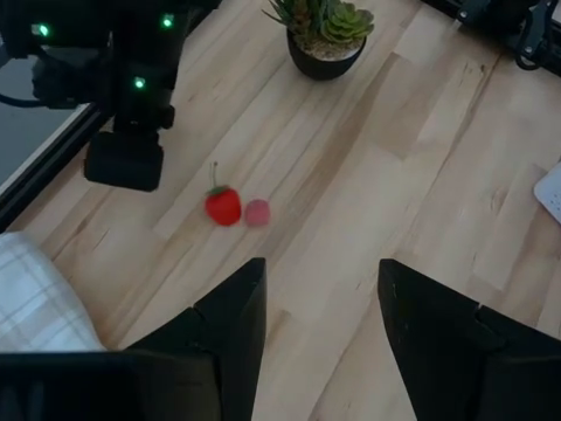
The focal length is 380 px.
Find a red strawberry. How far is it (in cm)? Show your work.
Pixel: (222, 200)
Edge pixels: (205, 206), (231, 188)
Span in the image = √((231 - 205)² + (206 - 188)²) = 32 px
True span ≈ 3.6 cm
Distance from the camera = focal length · true span / span in the image = 380 · 3.6 / 32 = 42.8 cm
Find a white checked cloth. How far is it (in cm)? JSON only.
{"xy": [4, 308], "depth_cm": 33.8}
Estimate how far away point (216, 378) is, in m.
0.058
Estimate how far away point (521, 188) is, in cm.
49.8
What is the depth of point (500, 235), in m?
0.475
